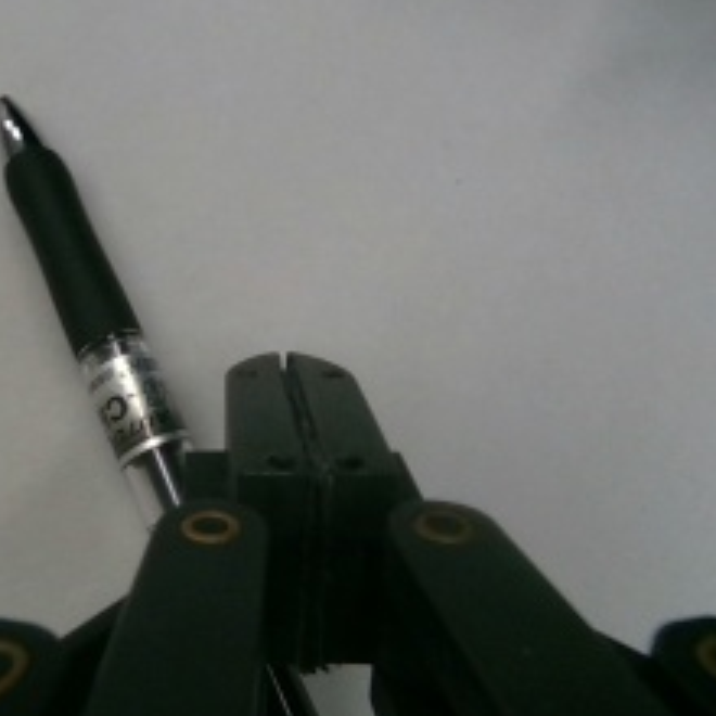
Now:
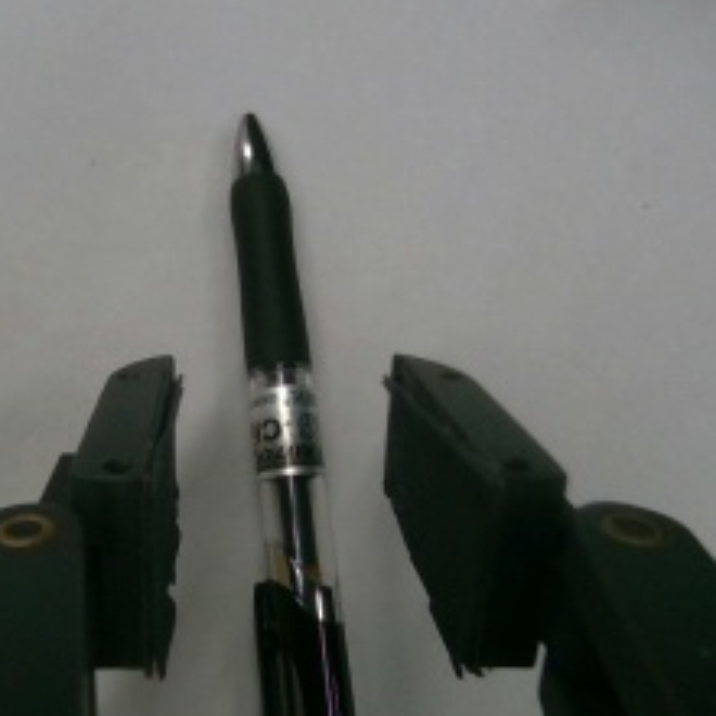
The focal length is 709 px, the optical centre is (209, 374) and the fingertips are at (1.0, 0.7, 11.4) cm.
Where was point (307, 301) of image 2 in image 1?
[121, 274]
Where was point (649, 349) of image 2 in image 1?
[465, 327]
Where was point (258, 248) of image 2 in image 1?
[49, 224]
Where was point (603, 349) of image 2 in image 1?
[419, 329]
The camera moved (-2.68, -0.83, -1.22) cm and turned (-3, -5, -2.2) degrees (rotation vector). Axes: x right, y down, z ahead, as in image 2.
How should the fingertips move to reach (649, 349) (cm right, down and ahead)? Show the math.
In image 1: (465, 327)
Lens distortion: small
With the camera's turn undone = (465, 327) rotated by (3, 5, 2.2) degrees = (541, 299)
Parallax in x = 541 − 649 = -108 px
Pixels from centre = 541 − 209 = 332 px
Depth = (focal length × move right − pixels from centre × move ahead) ÷ parallax = (709 × (-2.68) − 332 × (-1.22)) ÷ (-108) = (-1900.12 − (-405.04)) ÷ (-108) = -1495.08 ÷ (-108) = 13.8 cm
Right of the camera = (x − centre x) × depth ÷ focal length = (649 − 209) × 13.8 ÷ 709 = 8.6 cm
Down from the camera = (y − centre y) × depth ÷ focal length = (349 − 374) × 13.8 ÷ 709 = -0.5 cm
Offset = (right, down, depth) − fingertips = (8.6, -0.5, 13.8) − (1.0, 0.7, 11.4) = (7.6, -1.2, 2.4) cm
If I closed now, would that point be between the fingertips? no
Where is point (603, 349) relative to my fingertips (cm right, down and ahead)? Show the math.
In image 1: (419, 329)
Lens distortion: small
With the camera's turn undone = (419, 329) rotated by (3, 5, 2.2) degrees = (492, 299)
Parallax in x = 492 − 603 = -111 px
Pixels from centre = 492 − 209 = 283 px
Depth = (focal length × move right − pixels from centre × move ahead) ÷ parallax = (709 × (-2.68) − 283 × (-1.22)) ÷ (-111) = (-1900.12 − (-345.26)) ÷ (-111) = -1554.86 ÷ (-111) = 14.0 cm
Right of the camera = (x − centre x) × depth ÷ focal length = (603 − 209) × 14.0 ÷ 709 = 7.8 cm
Down from the camera = (y − centre y) × depth ÷ focal length = (349 − 374) × 14.0 ÷ 709 = -0.5 cm
Offset = (right, down, depth) − fingertips = (7.8, -0.5, 14.0) − (1.0, 0.7, 11.4) = (6.8, -1.2, 2.6) cm
If I closed now, would that point be between the fingertips? no
